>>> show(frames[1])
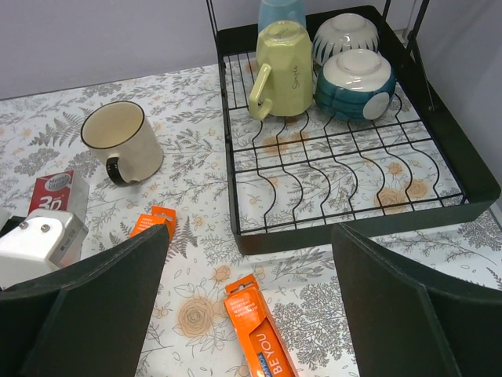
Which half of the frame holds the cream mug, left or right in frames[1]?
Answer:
Left.
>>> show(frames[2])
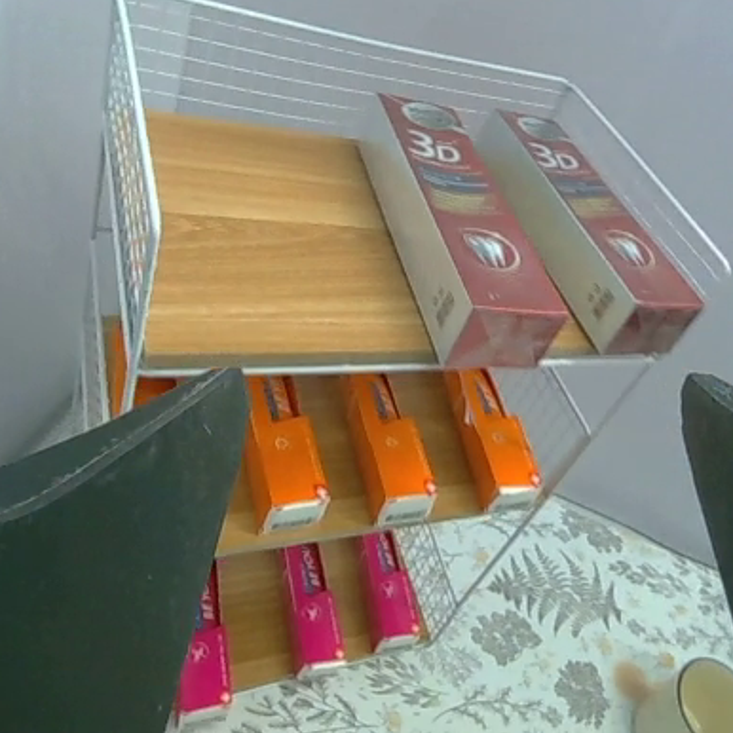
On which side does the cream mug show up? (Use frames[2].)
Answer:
Right.
